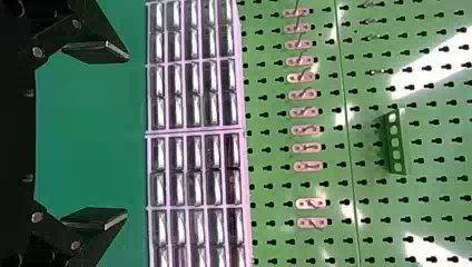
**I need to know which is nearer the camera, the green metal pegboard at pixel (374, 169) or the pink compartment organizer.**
the pink compartment organizer

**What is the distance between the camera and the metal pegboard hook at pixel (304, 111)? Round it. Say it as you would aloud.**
twenty-seven inches

